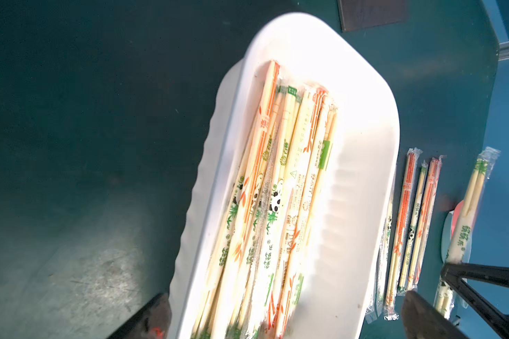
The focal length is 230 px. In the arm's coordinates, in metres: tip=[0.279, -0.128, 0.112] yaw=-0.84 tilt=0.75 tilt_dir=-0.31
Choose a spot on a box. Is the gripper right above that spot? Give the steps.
Box: pixel (372, 154)
Spot straight below the gripper: (205, 216)
Error right in the image ≈ 0.138 m
Error up in the image ≈ 0.037 m
Image right, in the arm's axes = (cos(yaw), sin(yaw)) = (cos(-0.84), sin(-0.84)) = (0.667, -0.745)
Image up, in the arm's axes = (-sin(yaw), cos(yaw)) = (0.745, 0.667)
Move = error right * image right + error up * image up = 0.138 * (0.667, -0.745) + 0.037 * (0.745, 0.667) = (0.120, -0.078) m
New position = tip + move = (0.279, -0.128) + (0.120, -0.078) = (0.399, -0.206) m
Length of the move = sqrt(0.120^2 + (-0.078)^2) = 0.143 m
Lined up (within 0.02 m)? 0.143 >= 0.02, so no
